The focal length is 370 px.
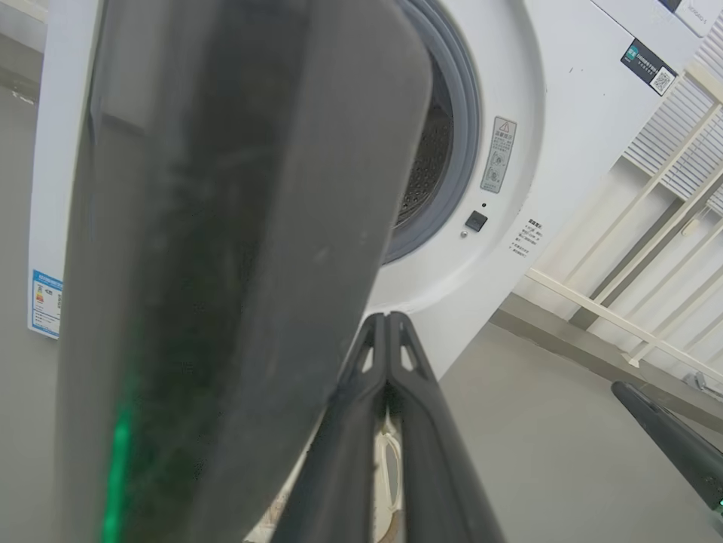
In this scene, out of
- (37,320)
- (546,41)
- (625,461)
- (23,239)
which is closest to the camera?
(546,41)

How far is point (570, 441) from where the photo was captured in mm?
1047

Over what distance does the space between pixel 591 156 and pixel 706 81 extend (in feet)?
3.616

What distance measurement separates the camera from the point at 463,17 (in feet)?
1.245

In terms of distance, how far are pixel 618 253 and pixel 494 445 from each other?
113.7 centimetres

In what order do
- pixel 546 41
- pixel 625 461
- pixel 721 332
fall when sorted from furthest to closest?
pixel 721 332 > pixel 625 461 > pixel 546 41

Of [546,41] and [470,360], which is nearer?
[546,41]

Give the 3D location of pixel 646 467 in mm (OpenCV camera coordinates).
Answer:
(966, 663, 1118)

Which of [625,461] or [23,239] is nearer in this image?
[23,239]

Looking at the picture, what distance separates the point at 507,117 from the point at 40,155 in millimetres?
544

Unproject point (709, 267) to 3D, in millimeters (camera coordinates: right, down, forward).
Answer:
(1508, -21, 1458)

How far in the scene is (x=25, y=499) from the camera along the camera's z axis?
43.4 centimetres

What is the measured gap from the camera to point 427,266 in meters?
0.510

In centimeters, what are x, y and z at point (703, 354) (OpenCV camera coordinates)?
(170.7, 40.9, 165.4)

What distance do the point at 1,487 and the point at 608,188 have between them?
70.03 inches

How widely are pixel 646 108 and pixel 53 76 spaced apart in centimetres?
63.8

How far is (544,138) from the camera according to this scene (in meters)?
0.410

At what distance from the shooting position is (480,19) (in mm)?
378

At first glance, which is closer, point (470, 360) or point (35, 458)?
point (35, 458)

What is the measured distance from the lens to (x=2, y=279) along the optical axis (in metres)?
0.677

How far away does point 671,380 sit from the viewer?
167.6 cm

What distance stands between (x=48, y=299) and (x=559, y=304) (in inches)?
74.61

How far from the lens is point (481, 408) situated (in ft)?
3.251
